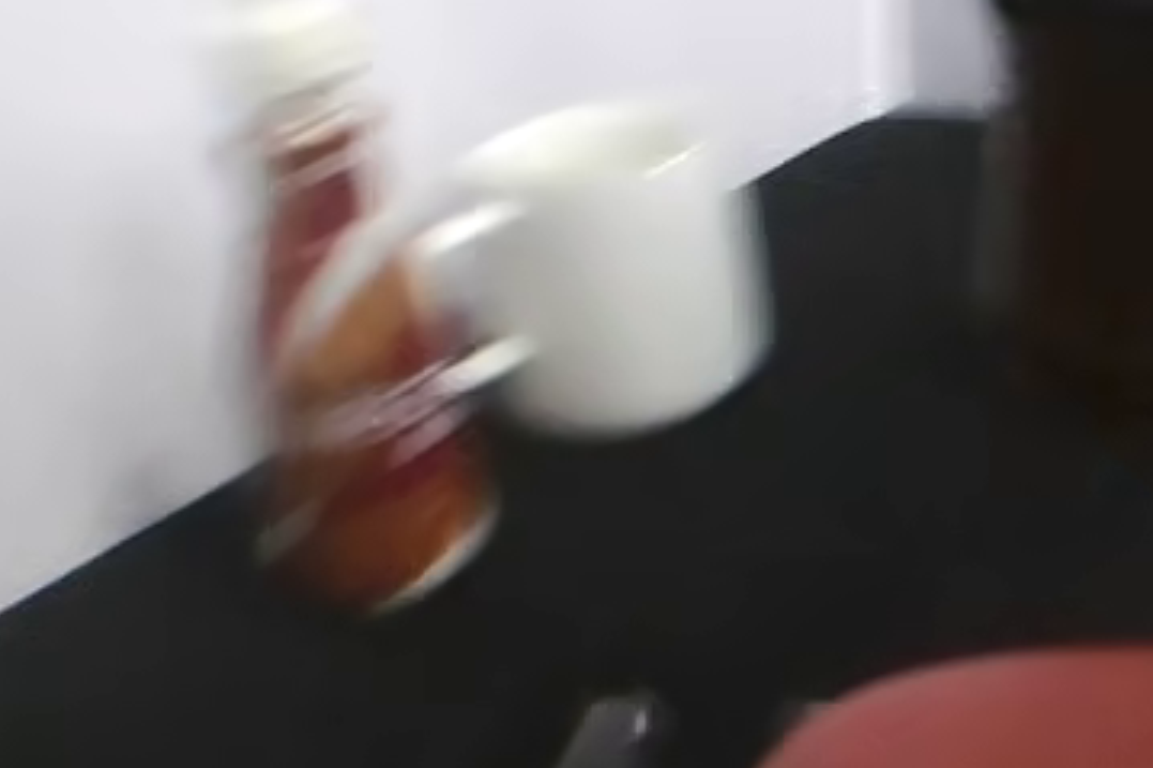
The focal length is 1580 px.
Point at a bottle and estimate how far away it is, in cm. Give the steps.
Pixel: (377, 480)
Endpoints: (348, 5), (383, 608)
Size in the image = sqrt((383 - 348)**2 + (608 - 5)**2) = 604 px
Actual size ~ 16.1 cm
Distance = focal length * actual size / size in the image = 1580 * 16.1 / 604 = 42.1 cm
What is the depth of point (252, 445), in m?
0.53
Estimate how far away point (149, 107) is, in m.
0.48
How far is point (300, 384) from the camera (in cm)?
41.0
